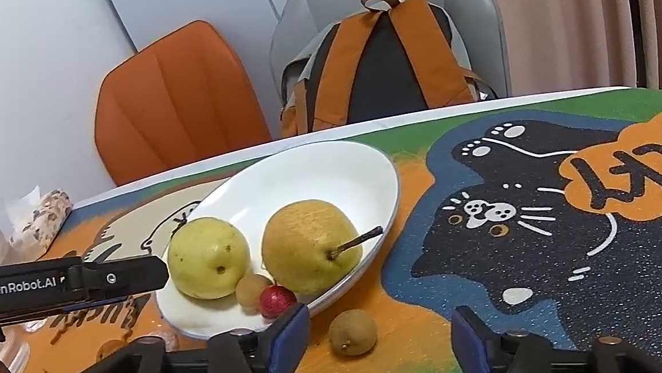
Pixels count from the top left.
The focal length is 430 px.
I'd like to know the distance between the pear at pixel <209, 255> and the white bowl at pixel <354, 177>. [millimeters] about 131 millimeters
I'm trying to tell which is farther from the camera, the white bowl at pixel <354, 177> or the pear at pixel <209, 255>. the white bowl
How far should the jaws open to grab the small brown fruit at pixel <352, 332> (millimeters)? about 27 millimeters
